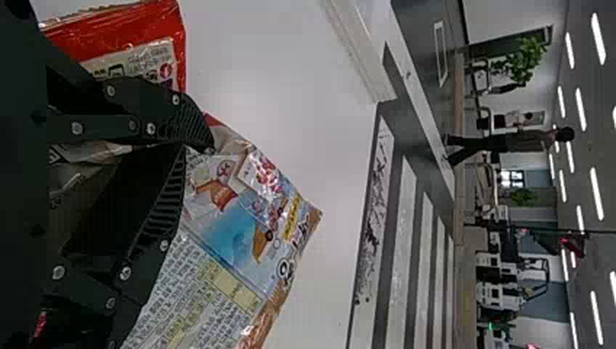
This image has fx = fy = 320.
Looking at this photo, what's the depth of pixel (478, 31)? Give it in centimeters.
Approximately 833.6 centimeters.

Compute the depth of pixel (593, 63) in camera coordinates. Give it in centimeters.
Approximately 688.2 centimeters.

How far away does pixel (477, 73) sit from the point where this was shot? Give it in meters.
Approximately 8.408 meters.

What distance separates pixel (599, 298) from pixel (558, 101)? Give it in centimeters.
Approximately 565.8 centimeters.

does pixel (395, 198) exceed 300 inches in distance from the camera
No.

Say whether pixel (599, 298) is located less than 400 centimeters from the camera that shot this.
No.

